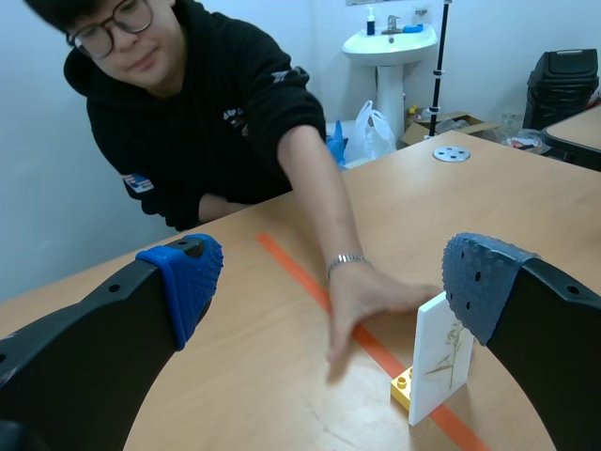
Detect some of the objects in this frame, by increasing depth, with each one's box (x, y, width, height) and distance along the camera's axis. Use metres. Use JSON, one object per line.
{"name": "white rectangular tile", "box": [408, 292, 65, 134], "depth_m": 0.309}
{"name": "yellow toy brick", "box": [391, 366, 22, 46], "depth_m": 0.346}
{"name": "round eyeglasses", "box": [67, 0, 86, 59], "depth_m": 0.451}
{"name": "silver wristwatch", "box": [327, 254, 46, 26], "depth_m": 0.452}
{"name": "round metal disc", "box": [433, 147, 37, 16], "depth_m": 0.802}
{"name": "black metal pole", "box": [429, 0, 24, 137], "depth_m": 1.652}
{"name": "white plastic bag", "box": [345, 101, 51, 62], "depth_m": 2.170}
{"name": "black trash can", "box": [523, 49, 76, 82], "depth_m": 2.207}
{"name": "white pedestal sink", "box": [343, 24, 95, 115], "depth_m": 2.279}
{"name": "soap bottle", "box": [367, 5, 9, 31], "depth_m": 2.350}
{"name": "cardboard box", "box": [401, 112, 98, 34], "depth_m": 2.410}
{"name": "metal faucet", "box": [382, 15, 20, 20], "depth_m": 2.470}

